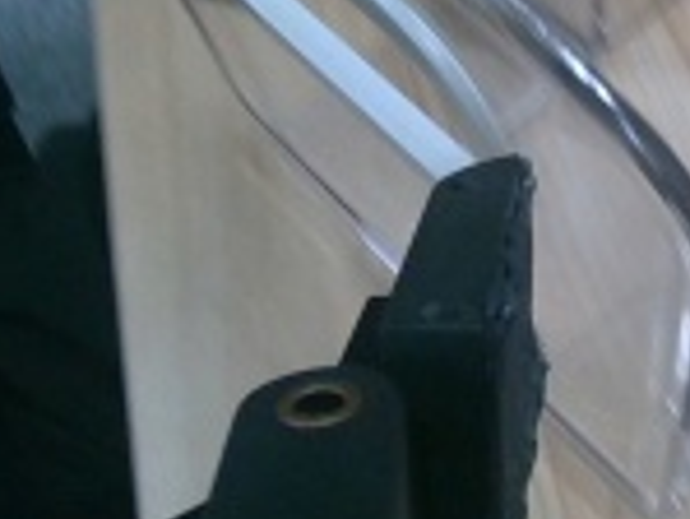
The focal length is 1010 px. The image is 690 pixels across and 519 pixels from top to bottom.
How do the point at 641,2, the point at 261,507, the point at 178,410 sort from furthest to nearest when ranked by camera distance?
1. the point at 641,2
2. the point at 178,410
3. the point at 261,507

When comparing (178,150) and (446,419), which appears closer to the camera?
(446,419)

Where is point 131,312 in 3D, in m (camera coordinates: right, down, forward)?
(-0.048, 0.012, 0.261)

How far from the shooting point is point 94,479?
0.335m

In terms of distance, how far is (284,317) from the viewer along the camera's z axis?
25.0 centimetres

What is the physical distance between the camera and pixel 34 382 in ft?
1.146

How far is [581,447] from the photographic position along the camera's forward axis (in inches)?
8.54

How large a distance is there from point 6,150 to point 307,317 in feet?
1.163

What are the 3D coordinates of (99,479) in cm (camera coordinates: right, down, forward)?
(-7.0, 6.5, 33.4)

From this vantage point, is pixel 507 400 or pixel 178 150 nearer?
pixel 507 400

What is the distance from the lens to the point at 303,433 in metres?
0.071

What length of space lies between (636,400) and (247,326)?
0.306 ft

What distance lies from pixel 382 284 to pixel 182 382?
0.050 m

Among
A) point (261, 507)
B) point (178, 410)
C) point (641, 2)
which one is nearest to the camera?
point (261, 507)

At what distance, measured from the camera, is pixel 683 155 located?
0.807ft

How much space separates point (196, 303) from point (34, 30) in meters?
1.011

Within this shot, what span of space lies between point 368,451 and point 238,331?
184mm

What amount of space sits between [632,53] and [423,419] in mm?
209

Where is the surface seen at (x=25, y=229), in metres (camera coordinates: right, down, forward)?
(-0.107, -0.012, 0.387)

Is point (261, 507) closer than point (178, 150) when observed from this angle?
Yes

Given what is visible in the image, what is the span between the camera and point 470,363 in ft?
0.249

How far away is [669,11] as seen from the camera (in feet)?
0.871

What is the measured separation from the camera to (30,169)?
1.362 ft
